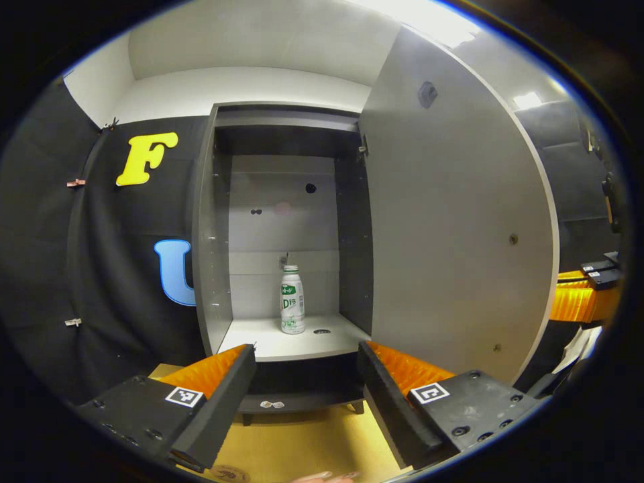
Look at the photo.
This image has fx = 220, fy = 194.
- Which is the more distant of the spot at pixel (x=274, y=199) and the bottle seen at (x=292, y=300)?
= spot at pixel (x=274, y=199)
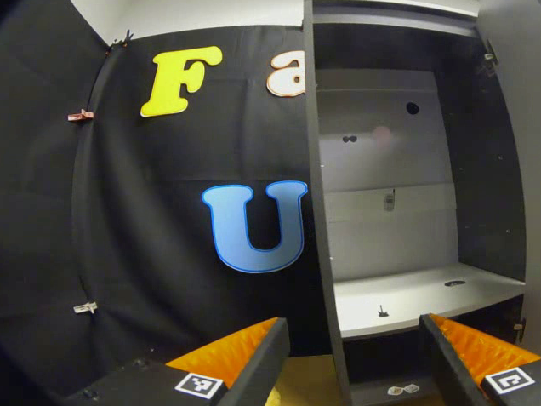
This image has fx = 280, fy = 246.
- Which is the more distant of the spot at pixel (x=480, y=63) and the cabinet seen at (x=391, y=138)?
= cabinet seen at (x=391, y=138)
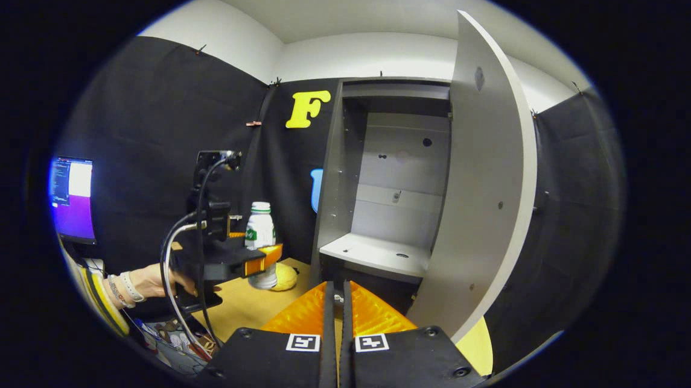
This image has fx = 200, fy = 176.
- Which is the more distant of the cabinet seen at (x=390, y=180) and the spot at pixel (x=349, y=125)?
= cabinet seen at (x=390, y=180)
